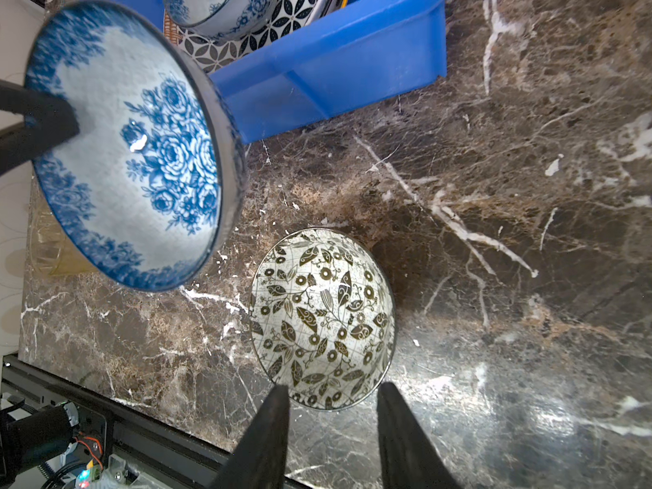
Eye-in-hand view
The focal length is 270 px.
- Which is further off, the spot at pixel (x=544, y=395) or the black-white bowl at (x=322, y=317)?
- Between the spot at pixel (x=544, y=395) and the black-white bowl at (x=322, y=317), the object deeper in the scene is the black-white bowl at (x=322, y=317).
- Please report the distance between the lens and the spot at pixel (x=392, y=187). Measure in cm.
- From where the picture was taken, the spot at pixel (x=392, y=187) is about 22.8 cm away.
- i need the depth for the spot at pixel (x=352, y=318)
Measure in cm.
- From the look of it, the spot at pixel (x=352, y=318) is 23.0 cm from the camera.
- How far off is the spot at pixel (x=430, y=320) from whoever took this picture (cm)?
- The photo places the spot at pixel (x=430, y=320) at a depth of 21.0 cm.
